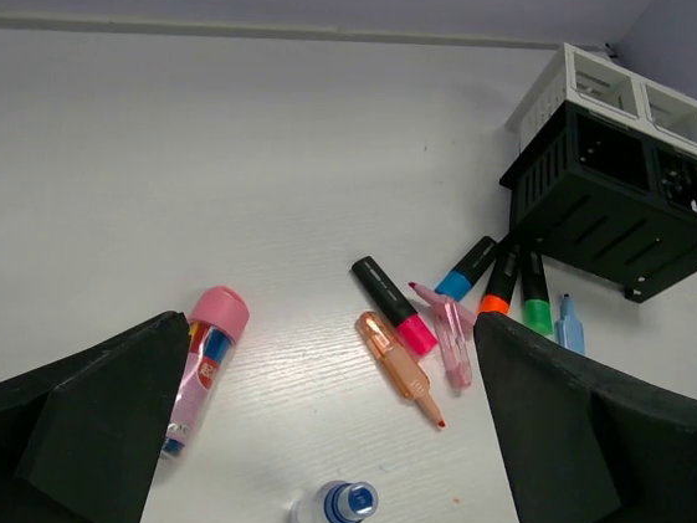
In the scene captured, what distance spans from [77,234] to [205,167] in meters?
0.13

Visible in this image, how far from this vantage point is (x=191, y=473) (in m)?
0.34

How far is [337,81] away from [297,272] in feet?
0.92

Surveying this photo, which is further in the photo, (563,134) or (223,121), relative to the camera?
(223,121)

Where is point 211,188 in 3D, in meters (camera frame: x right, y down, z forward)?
(-0.131, -0.070, 0.468)

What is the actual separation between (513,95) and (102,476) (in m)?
0.72

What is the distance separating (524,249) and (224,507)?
1.251 feet

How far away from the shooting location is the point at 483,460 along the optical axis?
40.7 centimetres

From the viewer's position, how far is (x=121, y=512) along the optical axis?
108 mm

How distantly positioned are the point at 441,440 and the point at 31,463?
0.37 meters

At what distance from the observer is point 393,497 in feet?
1.22

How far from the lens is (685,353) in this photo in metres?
0.54

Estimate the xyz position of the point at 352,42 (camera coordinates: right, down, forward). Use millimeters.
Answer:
(5, -291, 649)

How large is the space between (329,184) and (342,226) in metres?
0.05

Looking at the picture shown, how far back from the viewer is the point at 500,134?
2.092ft

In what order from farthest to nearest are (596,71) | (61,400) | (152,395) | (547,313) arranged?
(596,71) > (547,313) > (152,395) > (61,400)

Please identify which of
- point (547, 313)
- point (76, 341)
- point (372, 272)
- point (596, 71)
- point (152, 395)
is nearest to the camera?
point (152, 395)

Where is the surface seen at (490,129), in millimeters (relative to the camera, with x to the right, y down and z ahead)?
(186, -172, 636)

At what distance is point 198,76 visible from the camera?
53.8cm

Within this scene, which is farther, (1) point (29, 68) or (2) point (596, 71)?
(2) point (596, 71)

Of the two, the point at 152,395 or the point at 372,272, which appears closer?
the point at 152,395

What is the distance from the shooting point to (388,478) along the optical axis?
37.8 centimetres

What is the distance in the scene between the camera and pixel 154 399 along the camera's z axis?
12.6 cm
